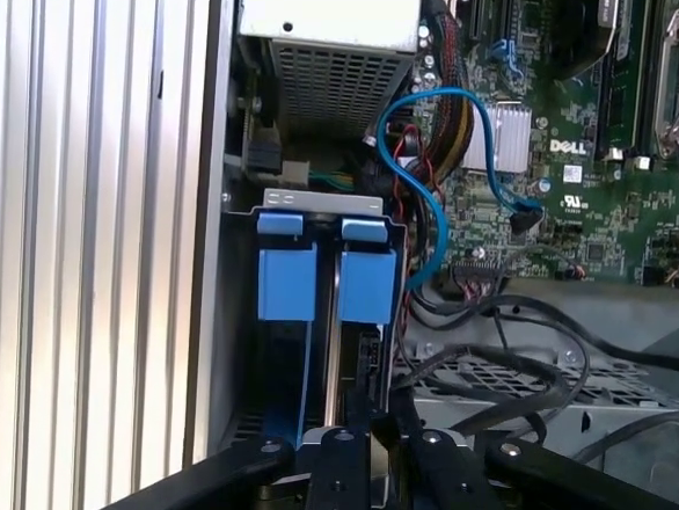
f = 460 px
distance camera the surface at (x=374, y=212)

17.0 centimeters.

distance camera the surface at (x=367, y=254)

17.0 centimeters.

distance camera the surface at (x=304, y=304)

17.0 centimeters.

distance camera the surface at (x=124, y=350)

31.4 centimeters.

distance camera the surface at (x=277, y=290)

16.8 centimeters.

